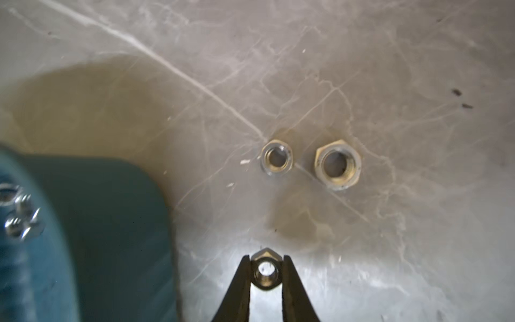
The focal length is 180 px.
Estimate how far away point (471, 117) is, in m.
0.096
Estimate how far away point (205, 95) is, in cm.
12.2
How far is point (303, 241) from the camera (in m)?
0.115
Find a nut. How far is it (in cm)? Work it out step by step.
Location: (338, 182)
Opposite edges: (329, 144), (347, 187)
Size in the image = √((347 − 329)² + (187 − 144)²) = 47 px
Real size ≈ 2.4 cm
Distance = focal length × real size ÷ size in the image = 180 × 2.4 ÷ 47 = 9.2 cm
